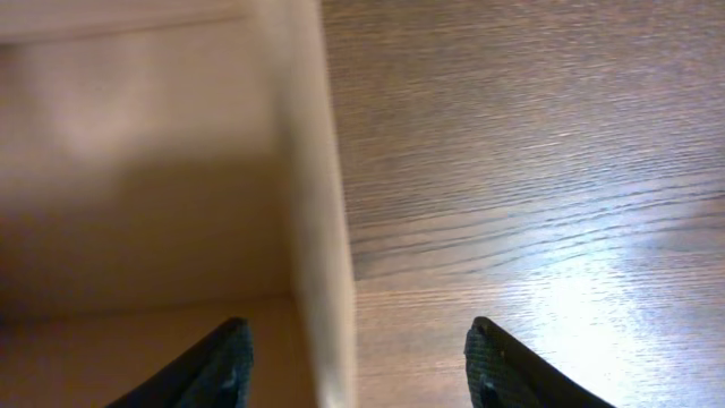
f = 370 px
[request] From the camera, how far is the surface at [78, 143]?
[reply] 16.9 cm
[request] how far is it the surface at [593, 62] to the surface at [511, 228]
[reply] 8.2 cm
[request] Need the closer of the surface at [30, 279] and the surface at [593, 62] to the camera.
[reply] The surface at [593, 62]
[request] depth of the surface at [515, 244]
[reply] 18.7 cm
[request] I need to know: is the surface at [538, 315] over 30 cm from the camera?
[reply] No
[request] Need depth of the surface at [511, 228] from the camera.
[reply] 18.4 cm
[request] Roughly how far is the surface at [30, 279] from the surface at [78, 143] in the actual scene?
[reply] 8.3 cm
